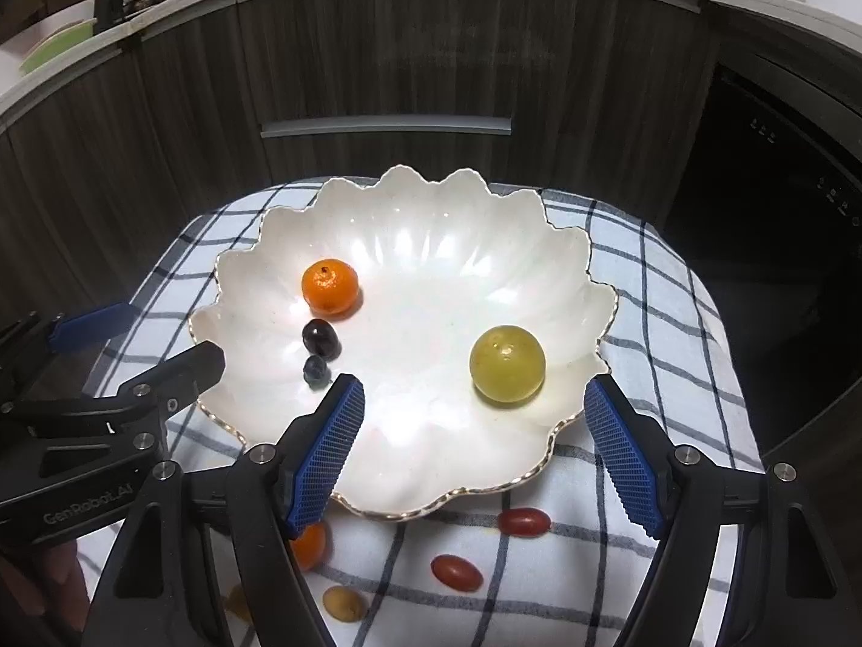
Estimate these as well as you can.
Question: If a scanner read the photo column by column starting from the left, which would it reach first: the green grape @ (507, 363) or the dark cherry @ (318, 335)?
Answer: the dark cherry

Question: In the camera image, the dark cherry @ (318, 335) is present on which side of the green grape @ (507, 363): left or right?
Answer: left

